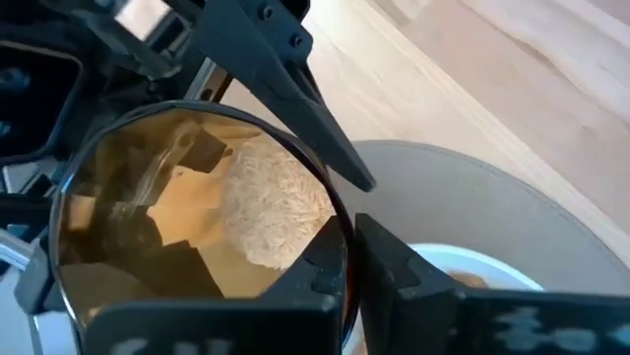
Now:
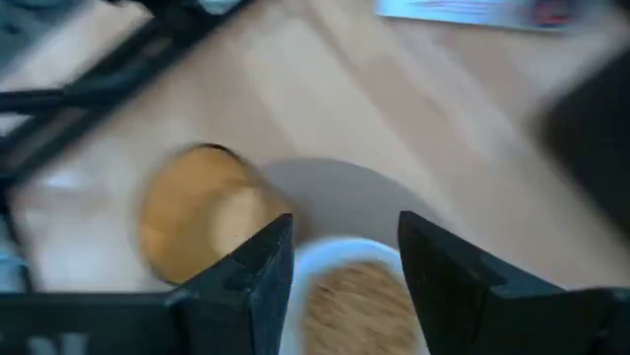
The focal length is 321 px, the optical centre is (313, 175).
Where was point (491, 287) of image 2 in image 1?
on the gripper
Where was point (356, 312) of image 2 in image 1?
hidden
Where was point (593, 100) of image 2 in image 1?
out of view
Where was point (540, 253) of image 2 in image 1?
out of view
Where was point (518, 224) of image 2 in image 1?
out of view
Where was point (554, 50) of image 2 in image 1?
out of view
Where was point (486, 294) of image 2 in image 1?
on the gripper
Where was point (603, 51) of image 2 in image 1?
out of view
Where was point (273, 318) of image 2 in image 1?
on the gripper
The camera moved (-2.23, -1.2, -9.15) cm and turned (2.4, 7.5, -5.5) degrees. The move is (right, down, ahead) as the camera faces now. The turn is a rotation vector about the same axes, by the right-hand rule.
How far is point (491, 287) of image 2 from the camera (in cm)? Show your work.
Match in image 1: it moves with the camera, so can't triangulate
Depth by eye ≈ 5.9 cm
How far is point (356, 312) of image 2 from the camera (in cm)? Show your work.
Match in image 1: hidden, so can't triangulate
Depth by eye ≈ 27.7 cm
